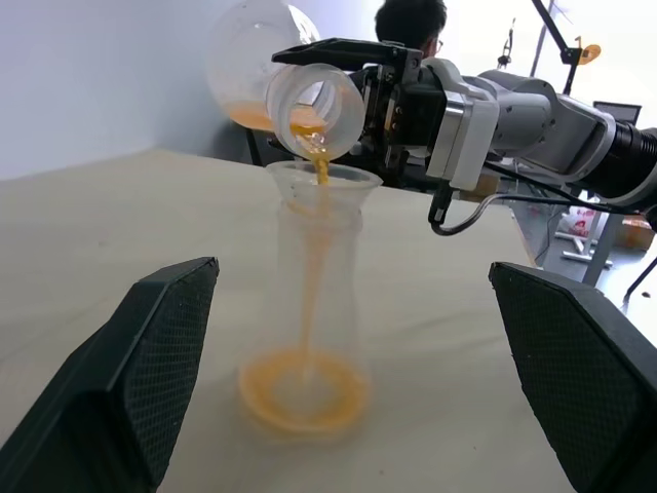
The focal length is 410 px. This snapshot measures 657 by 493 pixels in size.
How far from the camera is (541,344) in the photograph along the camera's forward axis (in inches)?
3.12

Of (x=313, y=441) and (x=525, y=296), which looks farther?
(x=313, y=441)

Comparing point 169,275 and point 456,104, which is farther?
point 456,104

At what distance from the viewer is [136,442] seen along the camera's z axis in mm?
61

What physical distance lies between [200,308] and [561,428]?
75 millimetres

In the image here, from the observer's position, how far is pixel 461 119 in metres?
0.203

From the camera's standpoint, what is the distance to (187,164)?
2.684ft

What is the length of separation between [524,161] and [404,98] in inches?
5.01

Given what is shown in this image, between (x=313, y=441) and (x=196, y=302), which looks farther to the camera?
(x=313, y=441)

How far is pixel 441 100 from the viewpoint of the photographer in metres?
0.220

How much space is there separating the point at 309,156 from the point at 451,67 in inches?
3.94

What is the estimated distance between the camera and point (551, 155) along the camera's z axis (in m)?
0.290

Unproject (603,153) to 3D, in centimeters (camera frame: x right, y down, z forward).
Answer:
(19.6, -6.8, 28.7)

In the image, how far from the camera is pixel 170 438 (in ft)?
0.236

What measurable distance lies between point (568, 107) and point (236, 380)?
29.2 cm

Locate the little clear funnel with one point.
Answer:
(325,189)

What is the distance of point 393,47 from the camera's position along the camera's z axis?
0.746 ft

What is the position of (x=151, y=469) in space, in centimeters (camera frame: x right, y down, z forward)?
(-2.9, 3.6, 6.5)
